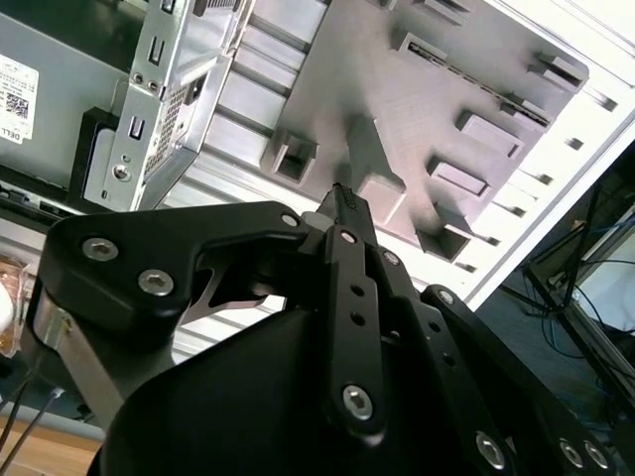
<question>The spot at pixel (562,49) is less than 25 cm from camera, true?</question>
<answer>no</answer>
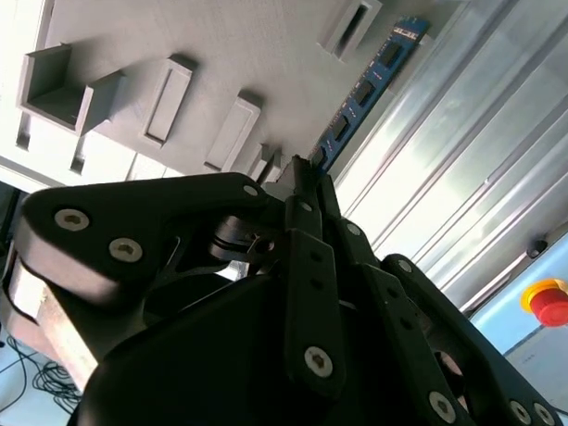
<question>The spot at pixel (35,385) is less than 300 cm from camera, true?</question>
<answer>yes</answer>
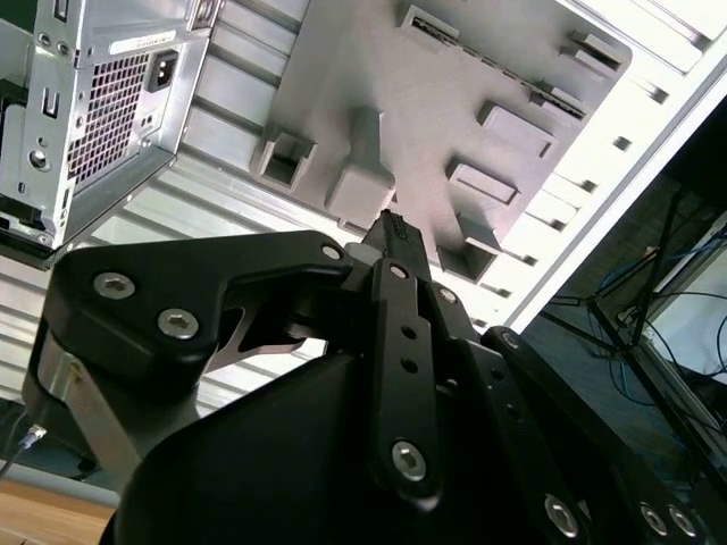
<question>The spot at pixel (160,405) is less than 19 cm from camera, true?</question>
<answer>yes</answer>
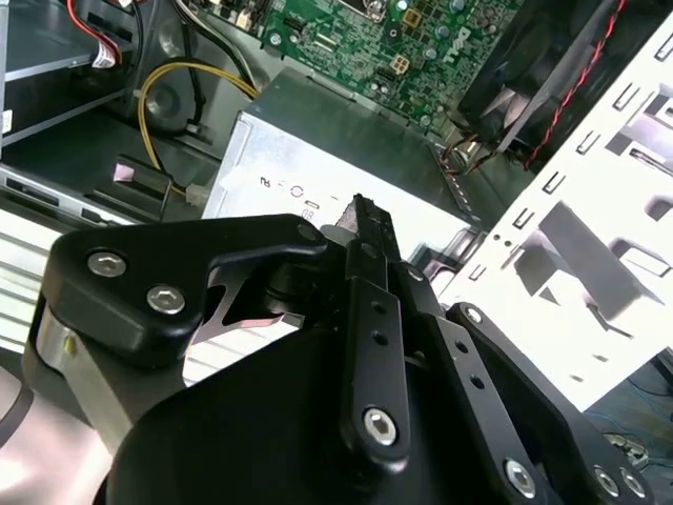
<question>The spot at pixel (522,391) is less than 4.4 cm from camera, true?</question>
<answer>no</answer>
